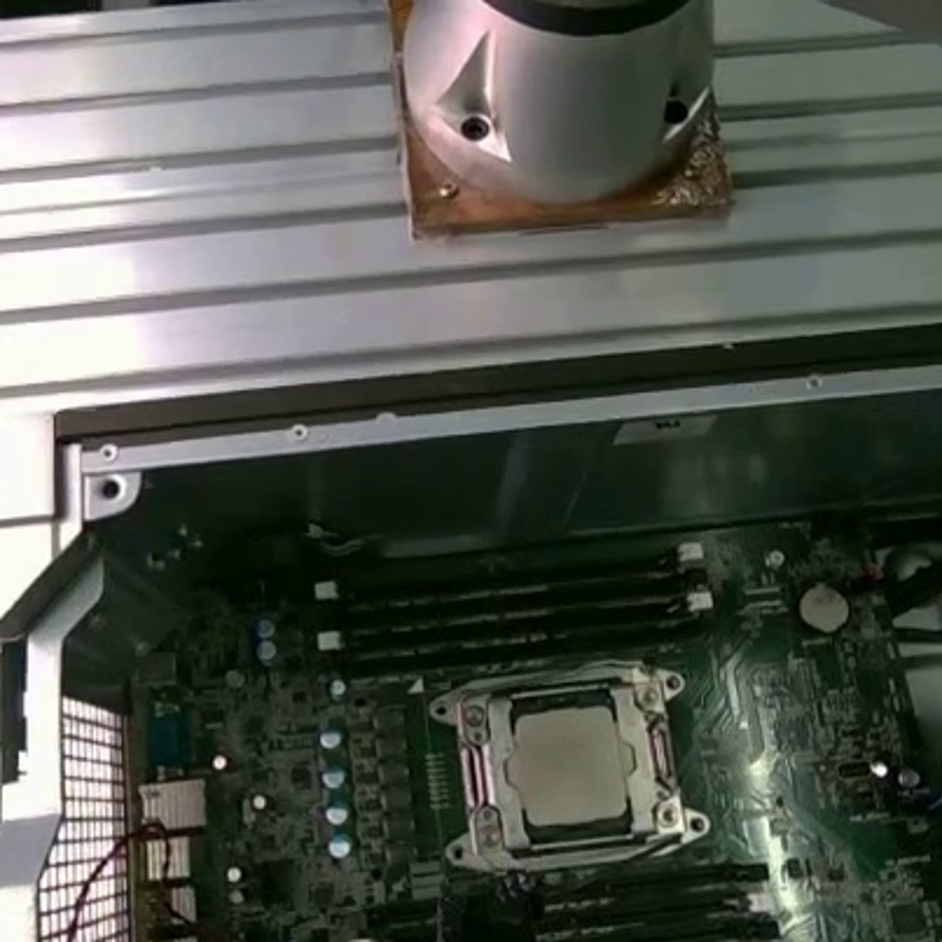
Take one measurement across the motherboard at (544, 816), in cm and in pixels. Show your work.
Physical span: about 30.1 cm
Endpoints: (151, 828), (929, 806)
Apparent span = sqrt((929 - 151)^2 + (828 - 806)^2) = 778 px
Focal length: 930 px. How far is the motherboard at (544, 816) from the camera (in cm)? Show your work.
Distance = focal length * physical span / apparent span = 930 * 30.1 / 778 = 36.0 cm
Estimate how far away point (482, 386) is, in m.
0.25
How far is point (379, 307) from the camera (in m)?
0.43
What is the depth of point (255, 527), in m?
0.32
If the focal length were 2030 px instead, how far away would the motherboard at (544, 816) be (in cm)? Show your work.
Distance = focal length * physical span / apparent span = 2030 * 30.1 / 778 = 78.5 cm
